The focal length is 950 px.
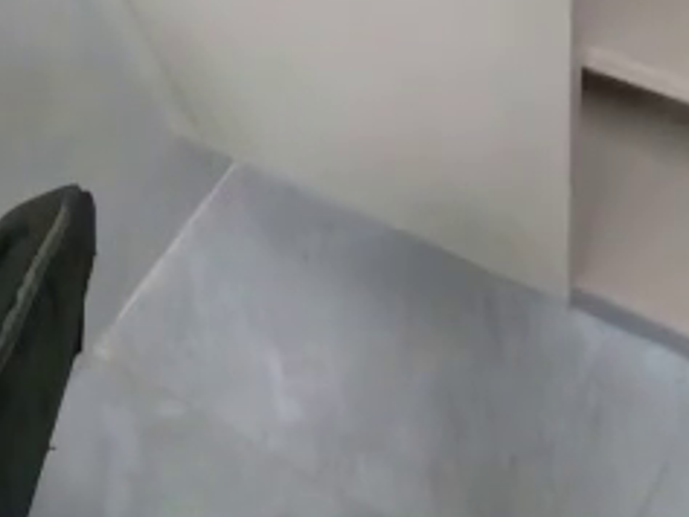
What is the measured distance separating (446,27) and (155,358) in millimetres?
555

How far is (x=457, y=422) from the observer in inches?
36.15

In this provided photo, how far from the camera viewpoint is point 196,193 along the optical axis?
1056 millimetres

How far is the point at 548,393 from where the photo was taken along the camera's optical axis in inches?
35.98

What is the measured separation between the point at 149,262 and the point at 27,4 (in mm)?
354

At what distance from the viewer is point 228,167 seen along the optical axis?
1.091 meters

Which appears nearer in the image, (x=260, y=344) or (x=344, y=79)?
(x=344, y=79)

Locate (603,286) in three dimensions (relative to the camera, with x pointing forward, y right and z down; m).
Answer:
(0.814, 0.224, 0.024)

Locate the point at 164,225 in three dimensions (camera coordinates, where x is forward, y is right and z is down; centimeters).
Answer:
(103.7, -19.2, -3.6)

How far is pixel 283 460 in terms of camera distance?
936 millimetres

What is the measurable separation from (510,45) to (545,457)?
452 mm

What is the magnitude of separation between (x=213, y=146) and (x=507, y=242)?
336mm

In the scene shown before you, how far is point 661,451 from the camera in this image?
2.844 ft

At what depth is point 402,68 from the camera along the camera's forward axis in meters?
0.660

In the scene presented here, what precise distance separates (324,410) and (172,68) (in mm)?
360

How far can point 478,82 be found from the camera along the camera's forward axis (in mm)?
625

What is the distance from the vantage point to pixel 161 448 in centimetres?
96.9

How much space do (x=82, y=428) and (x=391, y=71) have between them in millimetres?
540

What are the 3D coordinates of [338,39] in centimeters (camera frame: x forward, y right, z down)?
(67.1, -0.3, -15.5)
